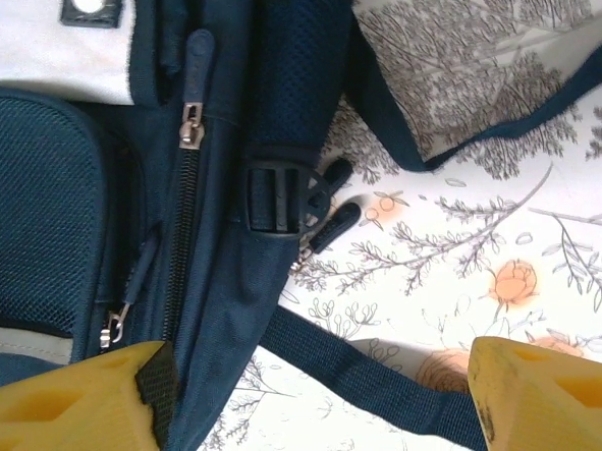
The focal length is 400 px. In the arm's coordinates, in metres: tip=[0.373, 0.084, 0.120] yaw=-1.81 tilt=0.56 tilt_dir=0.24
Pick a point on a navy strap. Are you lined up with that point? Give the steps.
Navy strap: at (417, 409)
Where the gripper would land: (380, 289)
Error right in the image ≈ 0.016 m
Error up in the image ≈ -0.054 m
Image right, in the arm's axes = (cos(yaw), sin(yaw)) = (cos(-1.81), sin(-1.81)) = (-0.237, -0.972)
Image up, in the arm's axes = (-sin(yaw), cos(yaw)) = (0.972, -0.237)
Move = error right × image right + error up × image up = 0.016 × (-0.237, -0.972) + (-0.054) × (0.972, -0.237) = (-0.056, -0.003) m
New position = tip + move = (0.373, 0.084) + (-0.056, -0.003) = (0.317, 0.081) m
Distance to move = √((-0.056)² + (-0.003)²) = 0.056 m
Lined up (within 0.02 m)? 0.056 ≥ 0.02, so no
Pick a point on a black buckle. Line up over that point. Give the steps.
Black buckle: at (312, 195)
Where the gripper would land: (380, 289)
Error right in the image ≈ -0.023 m
Error up in the image ≈ 0.044 m
Image right, in the arm's axes = (cos(yaw), sin(yaw)) = (cos(-1.81), sin(-1.81)) = (-0.237, -0.972)
Image up, in the arm's axes = (-sin(yaw), cos(yaw)) = (0.972, -0.237)
Move = error right × image right + error up × image up = -0.023 × (-0.237, -0.972) + 0.044 × (0.972, -0.237) = (0.048, 0.012) m
New position = tip + move = (0.373, 0.084) + (0.048, 0.012) = (0.421, 0.096) m
Distance to move = √(0.048² + 0.012²) = 0.049 m
Lined up before moving (within 0.02 m)? 0.049 ≥ 0.02, so no
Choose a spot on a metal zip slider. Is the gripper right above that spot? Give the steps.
Metal zip slider: at (199, 59)
Where the gripper would land: (380, 289)
Error right in the image ≈ -0.061 m
Error up in the image ≈ 0.098 m
Image right, in the arm's axes = (cos(yaw), sin(yaw)) = (cos(-1.81), sin(-1.81)) = (-0.237, -0.972)
Image up, in the arm's axes = (-sin(yaw), cos(yaw)) = (0.972, -0.237)
Move = error right × image right + error up × image up = -0.061 × (-0.237, -0.972) + 0.098 × (0.972, -0.237) = (0.110, 0.036) m
New position = tip + move = (0.373, 0.084) + (0.110, 0.036) = (0.483, 0.120) m
Distance to move = √(0.110² + 0.036²) = 0.116 m
Lined up (within 0.02 m)? 0.116 ≥ 0.02, so no
